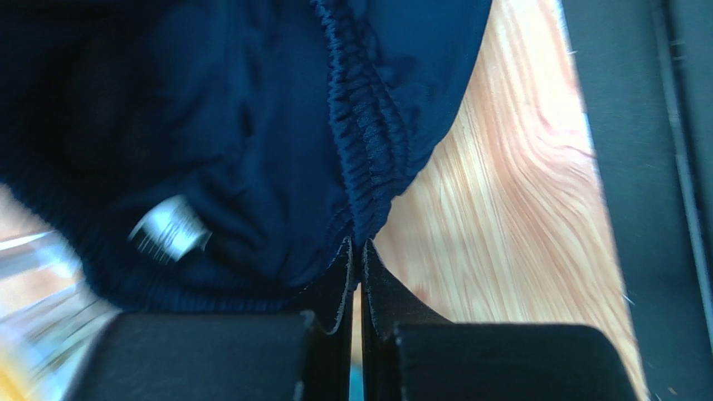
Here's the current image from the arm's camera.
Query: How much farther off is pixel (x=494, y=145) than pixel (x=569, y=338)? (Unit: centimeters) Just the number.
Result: 16.4
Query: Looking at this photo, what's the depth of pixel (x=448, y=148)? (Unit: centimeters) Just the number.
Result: 20.6
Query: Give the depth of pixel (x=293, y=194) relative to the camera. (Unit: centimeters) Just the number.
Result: 23.1
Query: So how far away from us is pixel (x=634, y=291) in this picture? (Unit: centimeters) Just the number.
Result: 19.5
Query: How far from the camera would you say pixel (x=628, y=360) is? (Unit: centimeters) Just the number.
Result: 20.5
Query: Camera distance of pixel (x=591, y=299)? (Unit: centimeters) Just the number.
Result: 20.2
